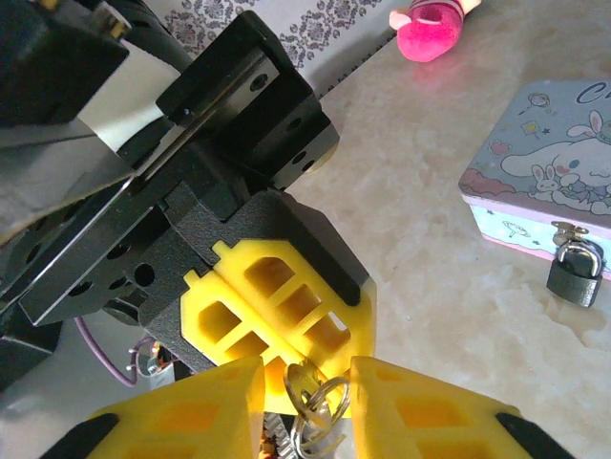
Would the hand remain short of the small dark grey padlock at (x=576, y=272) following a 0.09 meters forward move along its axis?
yes
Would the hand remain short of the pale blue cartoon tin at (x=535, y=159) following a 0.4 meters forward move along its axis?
no
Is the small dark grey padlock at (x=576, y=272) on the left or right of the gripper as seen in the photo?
right
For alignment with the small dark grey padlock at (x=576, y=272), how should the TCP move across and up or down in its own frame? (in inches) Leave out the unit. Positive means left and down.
[-7.7, 2.9]
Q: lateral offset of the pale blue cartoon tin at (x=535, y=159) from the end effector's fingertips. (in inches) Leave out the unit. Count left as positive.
-6.8
